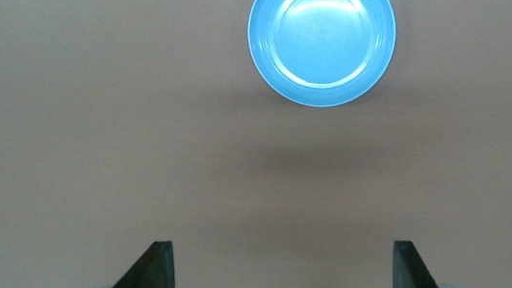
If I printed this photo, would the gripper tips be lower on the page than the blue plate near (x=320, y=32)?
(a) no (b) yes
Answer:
b
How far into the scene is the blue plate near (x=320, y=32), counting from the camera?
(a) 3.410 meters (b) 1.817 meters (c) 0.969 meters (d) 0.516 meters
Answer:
d
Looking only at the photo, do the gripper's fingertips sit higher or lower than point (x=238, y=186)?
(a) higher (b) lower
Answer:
b
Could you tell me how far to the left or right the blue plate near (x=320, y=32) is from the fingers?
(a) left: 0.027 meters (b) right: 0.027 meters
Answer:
b
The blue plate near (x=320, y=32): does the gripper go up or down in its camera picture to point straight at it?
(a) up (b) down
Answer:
a
